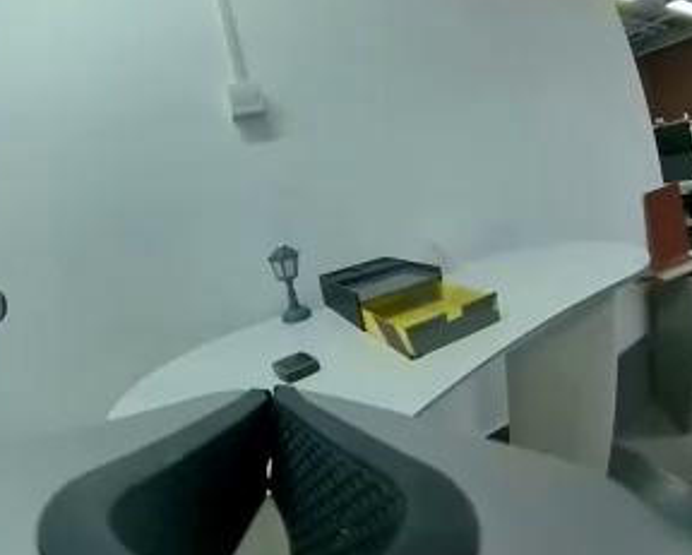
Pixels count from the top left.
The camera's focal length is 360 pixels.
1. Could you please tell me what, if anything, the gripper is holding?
The gripper isn't holding anything.
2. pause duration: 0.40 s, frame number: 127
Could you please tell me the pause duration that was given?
The pause duration given is 0.40 s.
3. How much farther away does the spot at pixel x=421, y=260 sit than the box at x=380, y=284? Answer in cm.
28.1 centimeters
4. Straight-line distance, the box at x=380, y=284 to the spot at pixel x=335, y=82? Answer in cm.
59.2 centimeters
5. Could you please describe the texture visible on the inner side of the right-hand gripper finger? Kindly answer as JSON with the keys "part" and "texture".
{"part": "right gripper finger", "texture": "raised grid-like pattern"}
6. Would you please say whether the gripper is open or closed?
The gripper is closed, with its fingertips together.
